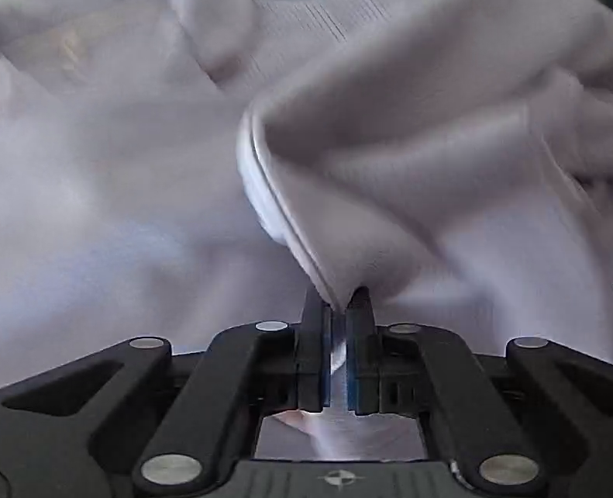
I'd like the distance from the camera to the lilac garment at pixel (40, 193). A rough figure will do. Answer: 236 millimetres
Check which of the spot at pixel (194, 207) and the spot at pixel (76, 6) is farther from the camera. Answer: The spot at pixel (76, 6)
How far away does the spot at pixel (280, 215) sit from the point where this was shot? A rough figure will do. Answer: 155 millimetres
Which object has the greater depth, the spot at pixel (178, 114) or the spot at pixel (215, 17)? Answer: The spot at pixel (215, 17)
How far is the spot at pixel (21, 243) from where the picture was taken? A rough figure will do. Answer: 225 millimetres
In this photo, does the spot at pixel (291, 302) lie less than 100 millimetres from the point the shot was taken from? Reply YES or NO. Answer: NO
